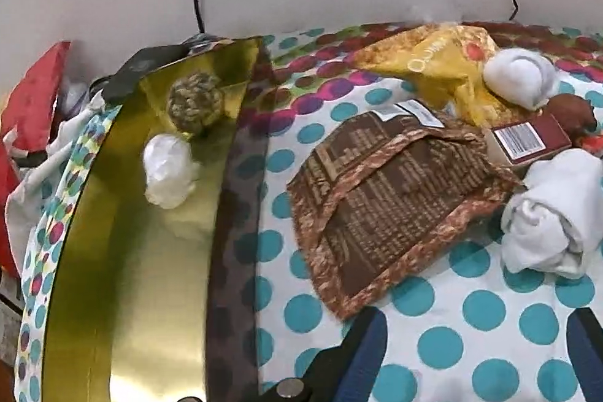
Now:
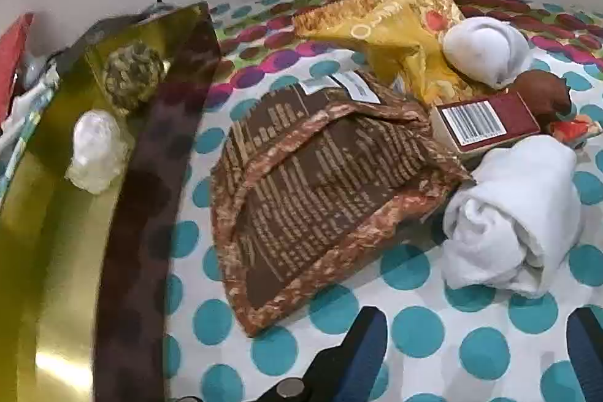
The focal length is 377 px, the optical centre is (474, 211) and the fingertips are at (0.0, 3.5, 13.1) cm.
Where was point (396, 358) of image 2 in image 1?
[468, 331]
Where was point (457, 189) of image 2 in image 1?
[513, 194]
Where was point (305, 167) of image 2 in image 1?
[391, 180]
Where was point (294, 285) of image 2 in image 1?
[384, 275]
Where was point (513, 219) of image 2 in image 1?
[559, 213]
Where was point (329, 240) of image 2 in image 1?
[414, 237]
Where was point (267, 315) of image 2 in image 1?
[360, 301]
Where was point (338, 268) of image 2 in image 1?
[421, 259]
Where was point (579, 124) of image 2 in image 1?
out of view
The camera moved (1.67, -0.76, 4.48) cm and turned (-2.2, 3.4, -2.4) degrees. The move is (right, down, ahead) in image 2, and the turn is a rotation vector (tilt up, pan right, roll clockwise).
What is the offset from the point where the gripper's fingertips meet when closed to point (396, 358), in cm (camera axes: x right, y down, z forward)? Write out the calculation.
In image 1: (468, 331)
Lens distortion: too large to triangulate
Estimated depth: about 15.6 cm
Right of the camera: about -3.5 cm
Down from the camera: about 6.5 cm
Offset = (right, down, depth) - fingertips = (-3.5, 6.5, 15.6) - (0.0, 3.5, 13.1) = (-3.5, 3.0, 2.5) cm
Between the fingers? no
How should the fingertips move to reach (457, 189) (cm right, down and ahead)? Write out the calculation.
In image 1: (513, 194)
Lens distortion: small
Without the rotation = (513, 194) rotated by (2.2, -3.4, 2.4) degrees = (492, 181)
Shift in x = 492 - 457 = 35 px
Pixels from centre = 492 - 474 = 18 px
Depth = (focal length * move right - pixels from centre * move ahead) / shift = (377 * 1.67 - 18 * 4.48) / 35 = (629.59 - 80.64) / 35 = 548.95 / 35 = 15.7 cm
Right of the camera = (x - centre x) * depth / focal length = (457 - 474) * 15.7 / 377 = -0.7 cm
Down from the camera = (y - centre y) * depth / focal length = (189 - 211) * 15.7 / 377 = -0.9 cm
Offset = (right, down, depth) - fingertips = (-0.7, -0.9, 15.7) - (0.0, 3.5, 13.1) = (-0.7, -4.4, 2.6) cm
Between the fingers? no
